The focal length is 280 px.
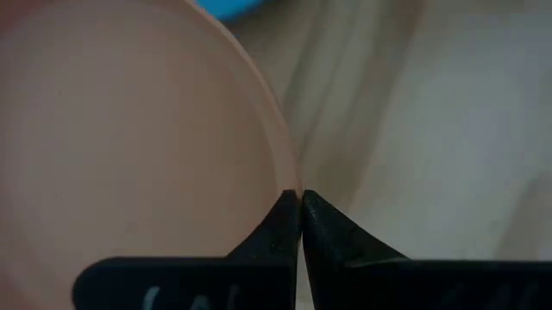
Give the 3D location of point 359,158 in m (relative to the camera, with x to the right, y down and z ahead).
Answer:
(0.063, 0.000, 0.219)

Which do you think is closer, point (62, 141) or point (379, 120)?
point (62, 141)

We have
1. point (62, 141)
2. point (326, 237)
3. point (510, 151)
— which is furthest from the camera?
point (510, 151)

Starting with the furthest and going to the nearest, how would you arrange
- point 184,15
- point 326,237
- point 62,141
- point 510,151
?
point 510,151 → point 62,141 → point 184,15 → point 326,237

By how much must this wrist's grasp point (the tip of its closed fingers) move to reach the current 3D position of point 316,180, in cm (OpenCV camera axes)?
(2.1, -0.1, 11.4)

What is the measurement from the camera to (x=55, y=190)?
13.8 centimetres

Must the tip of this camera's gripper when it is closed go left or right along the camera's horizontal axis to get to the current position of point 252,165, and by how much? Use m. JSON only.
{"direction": "left", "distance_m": 0.021}

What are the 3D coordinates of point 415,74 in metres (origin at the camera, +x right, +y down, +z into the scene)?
(0.105, -0.064, 0.213)

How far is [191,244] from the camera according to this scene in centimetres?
12.9

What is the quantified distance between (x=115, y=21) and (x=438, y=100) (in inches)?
8.36

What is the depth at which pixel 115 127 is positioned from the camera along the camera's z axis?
129 millimetres

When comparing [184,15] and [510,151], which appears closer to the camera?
[184,15]

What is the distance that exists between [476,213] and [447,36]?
134 mm

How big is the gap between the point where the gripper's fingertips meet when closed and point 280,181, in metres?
0.014

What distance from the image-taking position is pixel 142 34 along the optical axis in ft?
0.388

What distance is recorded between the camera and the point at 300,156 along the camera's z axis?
0.226 metres

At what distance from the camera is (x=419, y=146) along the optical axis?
212 mm

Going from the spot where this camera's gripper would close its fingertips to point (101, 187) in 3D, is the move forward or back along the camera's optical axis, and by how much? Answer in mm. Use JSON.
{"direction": "forward", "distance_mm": 25}

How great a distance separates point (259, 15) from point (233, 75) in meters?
0.147

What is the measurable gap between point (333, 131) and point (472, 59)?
115 mm

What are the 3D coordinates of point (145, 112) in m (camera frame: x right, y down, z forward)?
(-0.060, -0.021, 0.125)

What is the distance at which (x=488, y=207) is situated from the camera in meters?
0.203

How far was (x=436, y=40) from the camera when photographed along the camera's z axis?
211 millimetres

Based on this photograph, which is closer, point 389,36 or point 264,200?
point 264,200

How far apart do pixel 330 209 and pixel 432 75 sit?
17.8 cm

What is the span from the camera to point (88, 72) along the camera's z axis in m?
0.127

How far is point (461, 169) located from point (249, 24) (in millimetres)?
203
